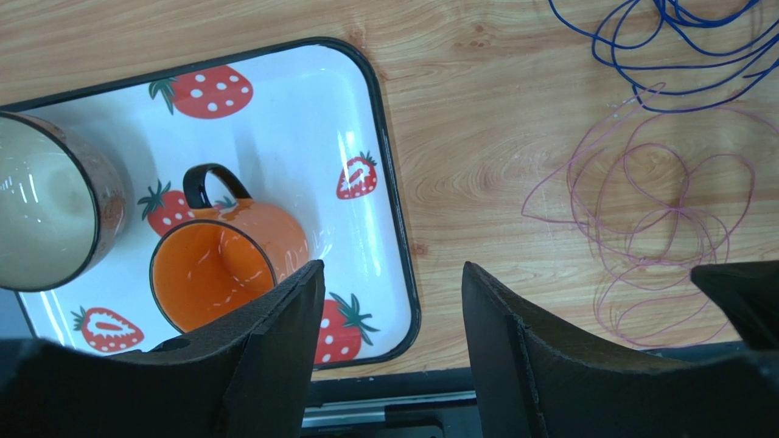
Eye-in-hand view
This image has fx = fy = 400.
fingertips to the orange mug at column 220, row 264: 232 mm.
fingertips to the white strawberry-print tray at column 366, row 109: 189 mm.
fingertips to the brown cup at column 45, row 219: 341 mm.
